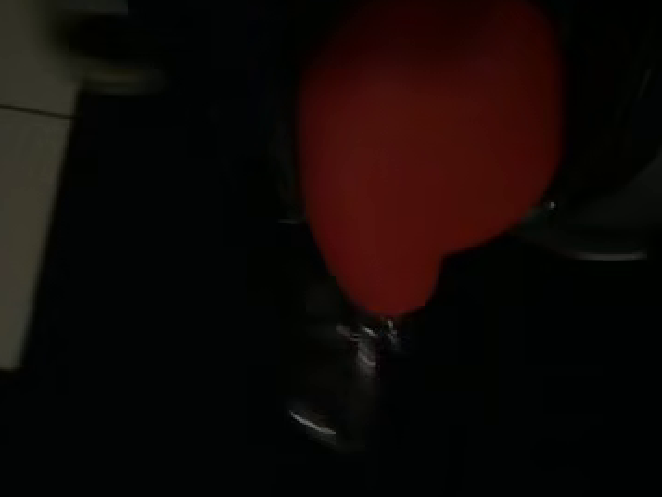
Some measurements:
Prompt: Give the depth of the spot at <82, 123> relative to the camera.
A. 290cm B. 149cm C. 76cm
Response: C

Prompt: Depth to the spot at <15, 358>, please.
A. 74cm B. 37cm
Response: A

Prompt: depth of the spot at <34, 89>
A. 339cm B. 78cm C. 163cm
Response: B

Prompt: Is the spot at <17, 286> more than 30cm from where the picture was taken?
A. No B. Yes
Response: B

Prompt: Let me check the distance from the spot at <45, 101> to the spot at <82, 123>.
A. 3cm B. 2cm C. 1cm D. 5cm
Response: D

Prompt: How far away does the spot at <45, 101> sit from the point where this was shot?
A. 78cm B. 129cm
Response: A

